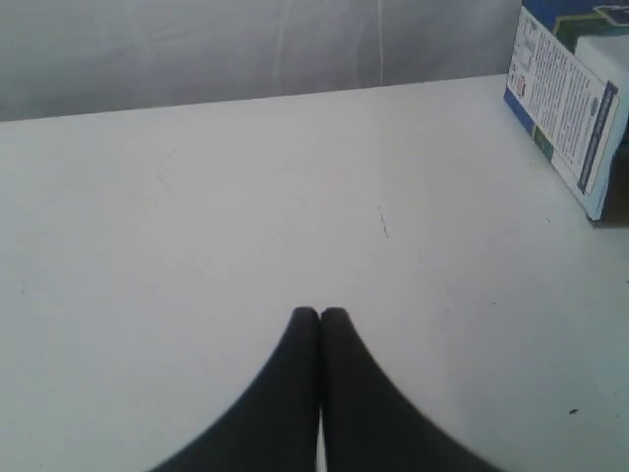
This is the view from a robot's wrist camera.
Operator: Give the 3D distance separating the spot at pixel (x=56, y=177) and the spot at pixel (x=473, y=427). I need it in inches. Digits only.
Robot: 19.3
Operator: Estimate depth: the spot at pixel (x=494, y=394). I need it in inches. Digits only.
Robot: 12.9
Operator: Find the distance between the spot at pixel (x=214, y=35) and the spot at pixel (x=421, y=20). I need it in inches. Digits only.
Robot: 11.3
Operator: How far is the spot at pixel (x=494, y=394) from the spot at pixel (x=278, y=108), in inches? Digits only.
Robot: 16.8
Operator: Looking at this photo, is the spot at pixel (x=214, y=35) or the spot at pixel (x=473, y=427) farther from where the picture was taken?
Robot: spot at pixel (x=214, y=35)
